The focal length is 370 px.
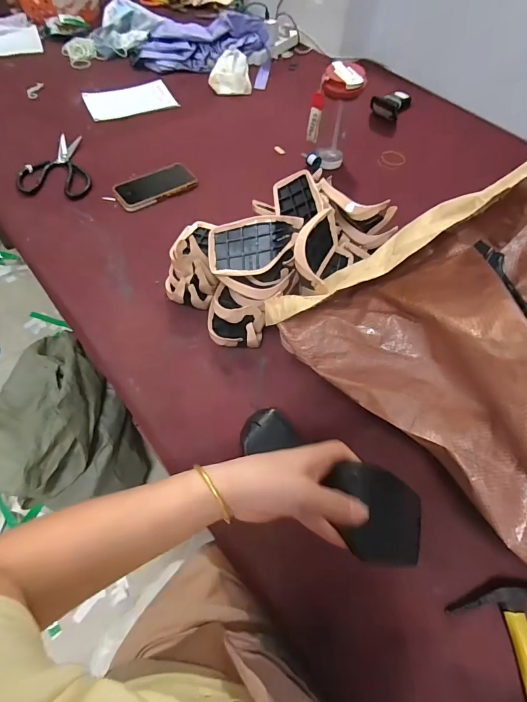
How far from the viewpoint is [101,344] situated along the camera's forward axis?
592 millimetres

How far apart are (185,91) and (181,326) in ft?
2.412

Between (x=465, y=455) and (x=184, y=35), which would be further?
(x=184, y=35)

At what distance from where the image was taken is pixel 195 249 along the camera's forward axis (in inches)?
22.12

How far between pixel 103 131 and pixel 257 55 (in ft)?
1.749

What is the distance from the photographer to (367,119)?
0.967 m

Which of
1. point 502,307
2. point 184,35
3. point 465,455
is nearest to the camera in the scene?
point 502,307

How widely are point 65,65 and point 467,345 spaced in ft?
4.161

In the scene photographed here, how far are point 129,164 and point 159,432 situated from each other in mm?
625

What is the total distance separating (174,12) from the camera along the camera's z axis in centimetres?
125.3

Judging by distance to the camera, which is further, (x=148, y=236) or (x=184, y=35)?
(x=184, y=35)

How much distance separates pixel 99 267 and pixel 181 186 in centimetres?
26.0

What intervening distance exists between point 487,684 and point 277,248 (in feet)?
1.927

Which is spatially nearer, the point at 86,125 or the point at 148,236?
the point at 148,236

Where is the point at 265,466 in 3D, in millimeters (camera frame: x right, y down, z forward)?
(2, 98, 315)

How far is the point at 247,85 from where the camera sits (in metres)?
0.991

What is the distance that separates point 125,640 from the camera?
1.392 feet

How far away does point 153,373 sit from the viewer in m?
0.560

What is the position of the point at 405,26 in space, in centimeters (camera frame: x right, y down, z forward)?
(42.8, -98.1, 111.8)

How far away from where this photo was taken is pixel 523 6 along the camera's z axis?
91.3 cm

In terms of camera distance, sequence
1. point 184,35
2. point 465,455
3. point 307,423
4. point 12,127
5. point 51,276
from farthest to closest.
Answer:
point 184,35 > point 12,127 > point 51,276 > point 307,423 > point 465,455

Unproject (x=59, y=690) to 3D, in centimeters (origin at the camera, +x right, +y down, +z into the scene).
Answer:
(-8.1, 13.5, 14.8)

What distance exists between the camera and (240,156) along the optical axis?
0.886 meters
